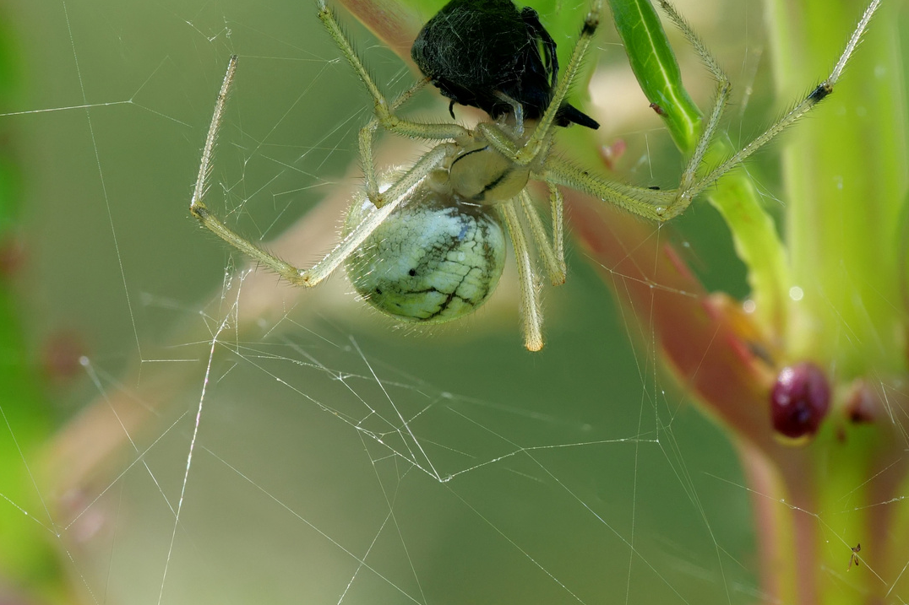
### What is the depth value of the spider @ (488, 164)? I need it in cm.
Roughly 4.0 centimeters

